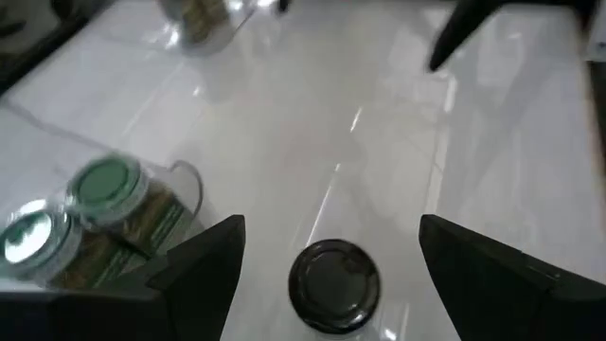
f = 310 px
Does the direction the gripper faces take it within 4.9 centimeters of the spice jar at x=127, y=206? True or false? false
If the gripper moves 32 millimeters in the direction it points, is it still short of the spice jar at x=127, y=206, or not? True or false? true
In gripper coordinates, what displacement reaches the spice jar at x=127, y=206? 11.5 centimeters left, 2.4 centimeters down and 6.4 centimeters forward
